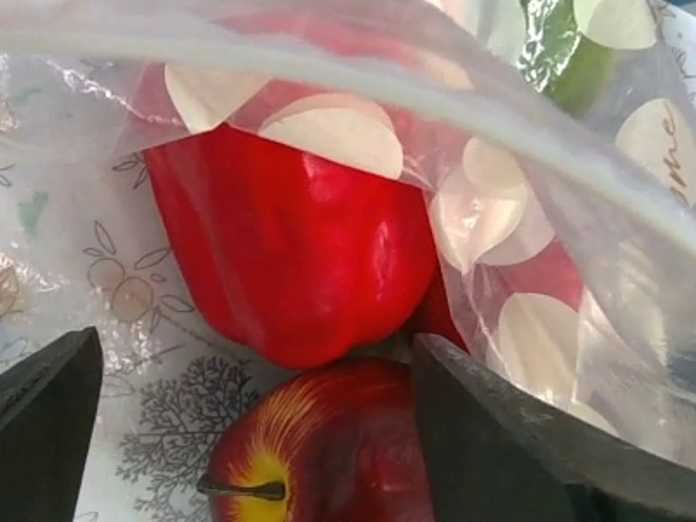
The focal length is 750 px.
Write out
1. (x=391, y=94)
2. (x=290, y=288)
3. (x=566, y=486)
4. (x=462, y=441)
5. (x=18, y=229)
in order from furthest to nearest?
(x=18, y=229) → (x=290, y=288) → (x=391, y=94) → (x=462, y=441) → (x=566, y=486)

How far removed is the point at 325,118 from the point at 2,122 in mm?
91

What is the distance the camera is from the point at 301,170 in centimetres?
15.0

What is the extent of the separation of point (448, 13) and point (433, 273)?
0.058 metres

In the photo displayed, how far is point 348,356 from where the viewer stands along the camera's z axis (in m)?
0.186

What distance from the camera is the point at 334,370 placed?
0.580 ft

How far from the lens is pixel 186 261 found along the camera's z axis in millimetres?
179

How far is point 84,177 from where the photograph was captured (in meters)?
0.191

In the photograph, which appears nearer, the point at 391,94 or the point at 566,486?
the point at 566,486

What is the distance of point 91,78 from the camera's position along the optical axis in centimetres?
19.0

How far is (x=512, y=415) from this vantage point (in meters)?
0.101

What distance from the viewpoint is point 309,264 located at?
15.8cm

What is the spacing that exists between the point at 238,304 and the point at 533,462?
9.6 cm

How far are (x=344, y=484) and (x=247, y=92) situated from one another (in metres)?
0.081

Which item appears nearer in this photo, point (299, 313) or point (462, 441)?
point (462, 441)

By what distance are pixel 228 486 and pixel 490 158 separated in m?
0.093

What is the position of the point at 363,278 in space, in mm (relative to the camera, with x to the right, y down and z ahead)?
(3, 4, 163)

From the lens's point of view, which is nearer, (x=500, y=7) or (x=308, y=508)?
(x=308, y=508)

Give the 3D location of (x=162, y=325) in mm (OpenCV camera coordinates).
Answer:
(-52, 18, 204)

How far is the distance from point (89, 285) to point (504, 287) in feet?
0.346

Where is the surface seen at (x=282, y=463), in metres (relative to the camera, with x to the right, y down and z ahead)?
(-0.015, 0.044, 0.160)

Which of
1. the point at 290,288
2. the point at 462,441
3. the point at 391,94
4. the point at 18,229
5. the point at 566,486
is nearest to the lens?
the point at 566,486

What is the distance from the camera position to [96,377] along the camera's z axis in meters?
0.145
